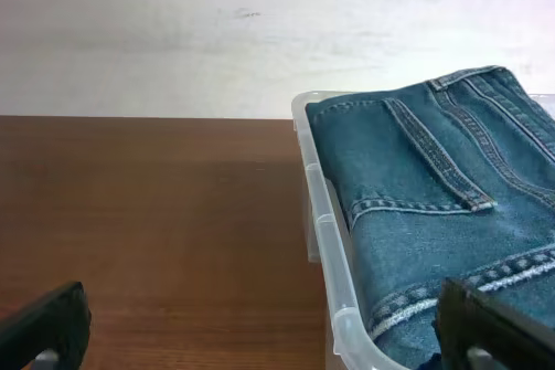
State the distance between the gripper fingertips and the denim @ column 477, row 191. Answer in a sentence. The gap between the jaw tips and the denim @ column 477, row 191 is about 0.173 meters.
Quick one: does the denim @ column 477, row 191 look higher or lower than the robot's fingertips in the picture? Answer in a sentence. The denim @ column 477, row 191 is higher in the picture.
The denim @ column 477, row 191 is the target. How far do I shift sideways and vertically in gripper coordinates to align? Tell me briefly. Go 0.126 meters to the right and 0.031 meters down.
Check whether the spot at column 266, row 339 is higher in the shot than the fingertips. No.
